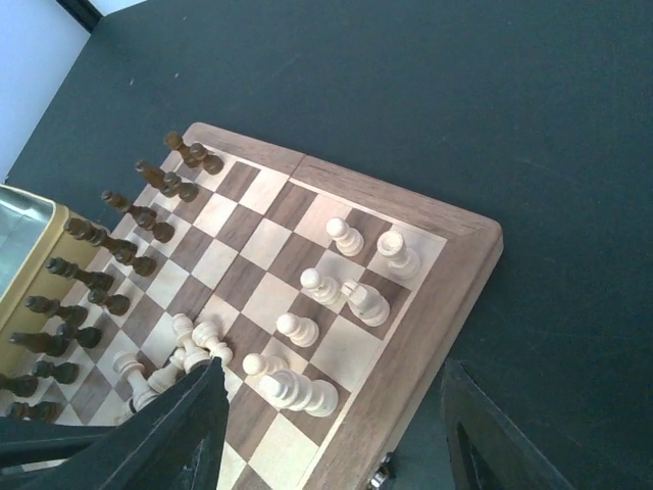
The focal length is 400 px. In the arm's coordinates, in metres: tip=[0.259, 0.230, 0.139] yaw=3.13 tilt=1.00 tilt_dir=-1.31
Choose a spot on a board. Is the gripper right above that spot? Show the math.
Board: pixel (241, 247)
Where the gripper would land: (435, 425)
Offset right in the picture ≈ -0.111 m
Offset up in the picture ≈ 0.113 m
Picture right, in the arm's axes = (cos(yaw), sin(yaw)) = (cos(3.13), sin(3.13)) = (-1.000, 0.012)
Picture up, in the arm's axes = (-sin(yaw), cos(yaw)) = (-0.012, -1.000)
Move = offset right · picture right + offset up · picture up = -0.111 · (-1.000, 0.012) + 0.113 · (-0.012, -1.000) = (0.110, -0.114) m
Target = tip + move = (0.259, 0.230) + (0.110, -0.114) = (0.369, 0.116) m
Distance to move = √(0.110² + (-0.114)²) = 0.158 m
Lined up (within 0.02 m)? 0.158 ≥ 0.02, so no
